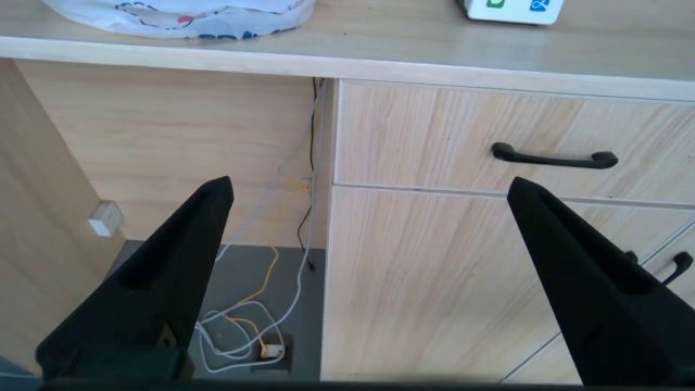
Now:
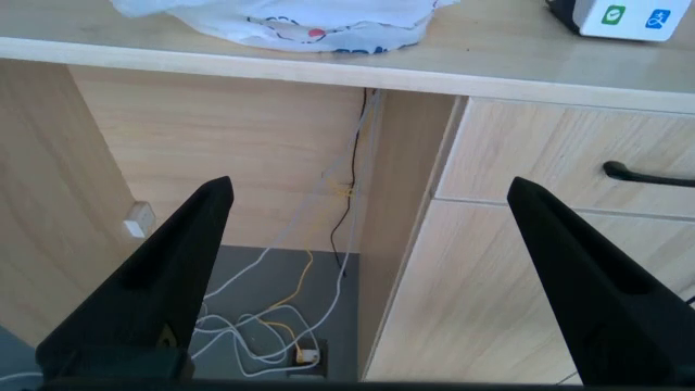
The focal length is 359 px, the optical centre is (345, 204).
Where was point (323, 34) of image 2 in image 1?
[191, 20]
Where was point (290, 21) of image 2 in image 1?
[147, 6]
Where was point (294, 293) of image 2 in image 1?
[261, 289]
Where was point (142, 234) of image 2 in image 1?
[108, 232]
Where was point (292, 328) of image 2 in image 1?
[256, 323]
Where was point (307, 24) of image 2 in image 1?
[166, 9]
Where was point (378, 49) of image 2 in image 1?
[246, 34]
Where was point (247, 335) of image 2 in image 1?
[212, 331]
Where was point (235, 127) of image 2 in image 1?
[188, 124]
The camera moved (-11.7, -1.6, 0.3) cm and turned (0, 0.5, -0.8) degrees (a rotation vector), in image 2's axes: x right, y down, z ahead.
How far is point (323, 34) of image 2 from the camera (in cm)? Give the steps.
In image 1: (191, 20)
Lens distortion: small
With the camera's turn undone = (191, 20) rotated by (0, -0.5, 0.8) degrees = (190, 17)
Disparity in x = 190 - 323 = -133 px
Pixels from centre = 190 - 345 = -155 px
Depth = (focal length × move right - pixels from centre × move ahead) / disparity = (359 × (-11.7) - (-155) × 0.3) / (-133) = (-4200.3 - (-46.5)) / (-133) = -4153.8 / (-133) = 31.2 cm
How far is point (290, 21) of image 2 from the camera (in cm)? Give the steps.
In image 1: (147, 6)
Lens distortion: small
With the camera's turn undone = (147, 6) rotated by (0, -0.5, 0.8) degrees = (146, 2)
Disparity in x = 146 - 290 = -144 px
Pixels from centre = 146 - 345 = -199 px
Depth = (focal length × move right - pixels from centre × move ahead) / disparity = (359 × (-11.7) - (-199) × 0.3) / (-144) = (-4200.3 - (-59.7)) / (-144) = -4140.6 / (-144) = 28.8 cm
